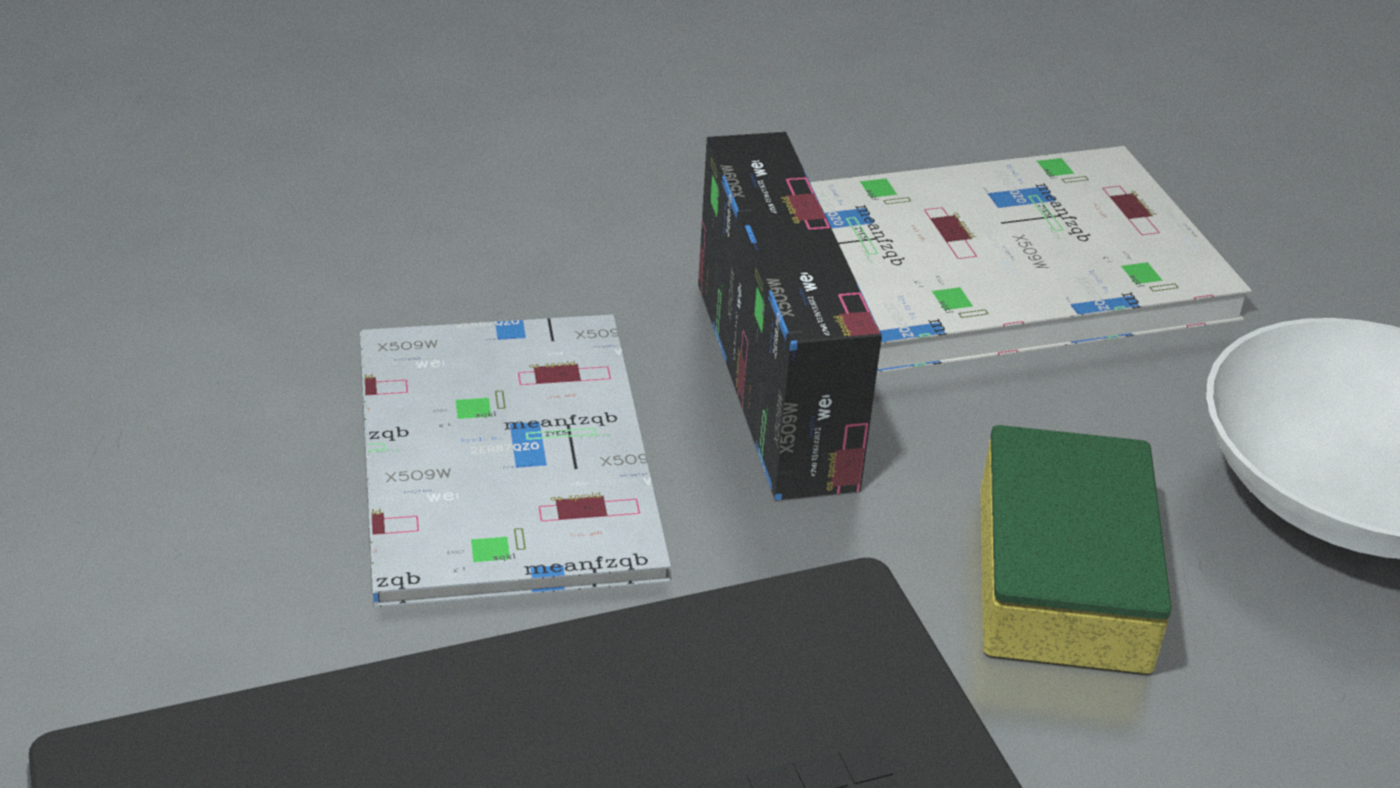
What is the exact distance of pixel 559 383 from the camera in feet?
2.93

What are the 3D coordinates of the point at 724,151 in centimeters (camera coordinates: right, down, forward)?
(1.2, -11.9, 91.1)

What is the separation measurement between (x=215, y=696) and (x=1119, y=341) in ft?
1.60

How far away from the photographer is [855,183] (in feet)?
3.38

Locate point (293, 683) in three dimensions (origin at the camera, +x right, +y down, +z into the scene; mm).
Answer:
(-160, 114, 732)

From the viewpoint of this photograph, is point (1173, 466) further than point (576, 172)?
No

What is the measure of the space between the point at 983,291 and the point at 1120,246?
92 mm

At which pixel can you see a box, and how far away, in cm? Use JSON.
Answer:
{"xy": [787, 316], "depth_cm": 80.6}

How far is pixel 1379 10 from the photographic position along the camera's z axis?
127.4 centimetres

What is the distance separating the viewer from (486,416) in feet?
2.86

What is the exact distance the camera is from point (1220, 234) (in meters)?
1.04

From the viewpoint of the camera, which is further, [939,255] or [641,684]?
[939,255]

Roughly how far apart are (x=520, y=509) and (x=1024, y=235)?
33.6 centimetres

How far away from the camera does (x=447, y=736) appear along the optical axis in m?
0.71

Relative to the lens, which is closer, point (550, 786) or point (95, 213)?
point (550, 786)

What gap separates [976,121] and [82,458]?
0.56 m

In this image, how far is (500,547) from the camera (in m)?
0.80

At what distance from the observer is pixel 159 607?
0.78 meters
